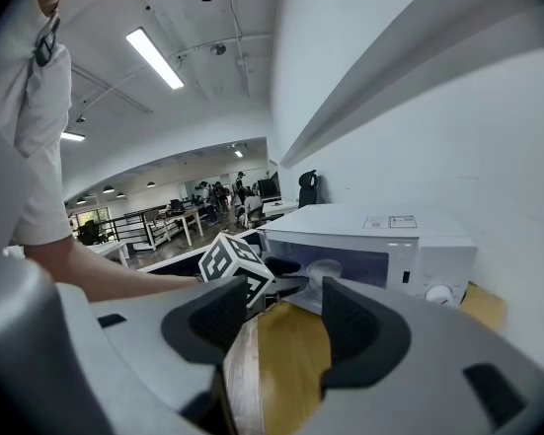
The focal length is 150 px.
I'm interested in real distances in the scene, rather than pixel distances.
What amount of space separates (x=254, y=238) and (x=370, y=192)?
67.3cm

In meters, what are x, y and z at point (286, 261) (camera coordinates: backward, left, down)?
(-0.317, -0.031, 0.097)

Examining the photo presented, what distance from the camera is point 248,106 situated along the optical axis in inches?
113.84

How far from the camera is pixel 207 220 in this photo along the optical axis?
196.50 inches

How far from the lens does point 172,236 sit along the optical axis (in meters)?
4.276

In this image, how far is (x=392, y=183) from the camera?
52.0 centimetres

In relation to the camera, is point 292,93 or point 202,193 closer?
point 292,93

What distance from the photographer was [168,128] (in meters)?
2.842

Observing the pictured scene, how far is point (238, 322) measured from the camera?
82 millimetres

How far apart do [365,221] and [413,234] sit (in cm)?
10.3

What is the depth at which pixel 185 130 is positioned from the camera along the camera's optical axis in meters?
2.893

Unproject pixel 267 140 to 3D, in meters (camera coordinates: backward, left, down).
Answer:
(-3.102, 0.129, -1.732)

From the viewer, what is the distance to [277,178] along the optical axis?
149.90 inches

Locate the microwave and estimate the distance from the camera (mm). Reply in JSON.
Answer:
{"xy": [380, 238], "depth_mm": 198}

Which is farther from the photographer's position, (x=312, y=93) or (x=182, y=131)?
(x=182, y=131)

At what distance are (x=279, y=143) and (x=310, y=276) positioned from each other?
2.736 metres

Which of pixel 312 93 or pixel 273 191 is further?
pixel 273 191

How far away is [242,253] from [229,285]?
11.7 cm
